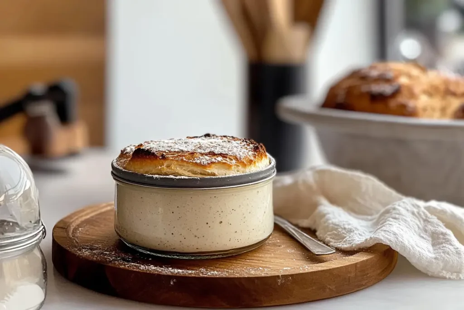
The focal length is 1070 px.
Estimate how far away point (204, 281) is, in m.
0.709
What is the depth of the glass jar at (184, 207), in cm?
72.1
